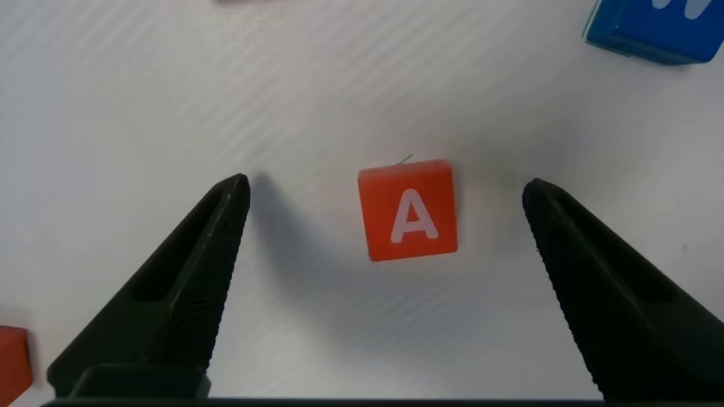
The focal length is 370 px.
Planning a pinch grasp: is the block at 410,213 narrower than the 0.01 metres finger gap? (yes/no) no
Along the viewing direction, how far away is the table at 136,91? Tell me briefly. Maybe 0.124 metres.
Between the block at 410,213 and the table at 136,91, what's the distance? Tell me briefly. I'd say 0.102 metres.
